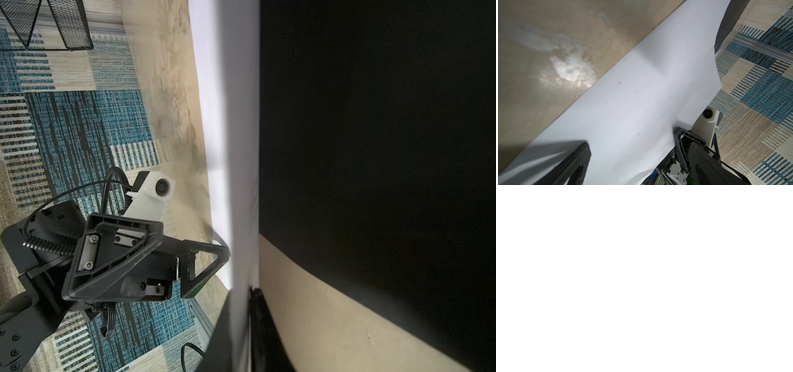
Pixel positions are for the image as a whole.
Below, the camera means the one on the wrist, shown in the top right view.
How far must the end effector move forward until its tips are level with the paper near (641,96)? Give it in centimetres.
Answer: 2.1
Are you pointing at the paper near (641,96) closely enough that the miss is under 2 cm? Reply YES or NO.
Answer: NO
